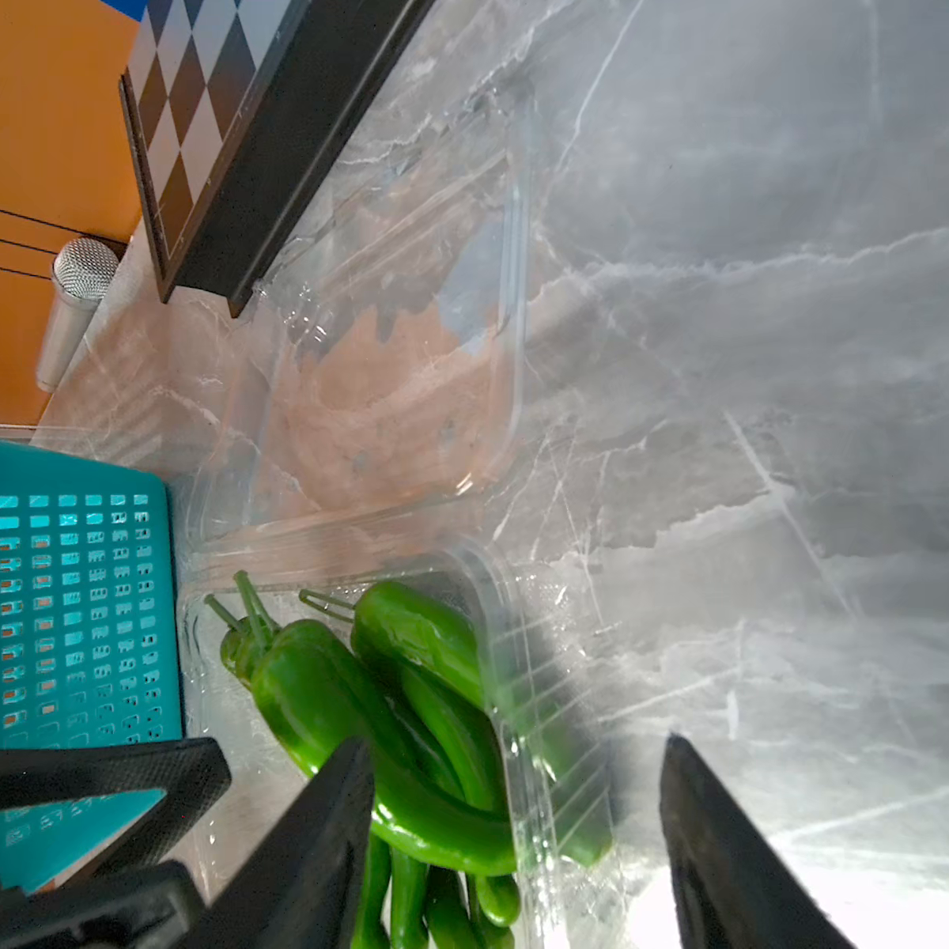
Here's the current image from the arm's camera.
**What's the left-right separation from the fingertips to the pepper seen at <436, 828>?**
0.9 inches left, more or less.

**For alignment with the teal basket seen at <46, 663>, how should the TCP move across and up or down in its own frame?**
It's 10.3 inches left and 5.5 inches down in the gripper's frame.

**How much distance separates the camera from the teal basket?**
It's about 11.7 inches away.

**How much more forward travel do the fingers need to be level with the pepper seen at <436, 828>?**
It's 1.1 inches.

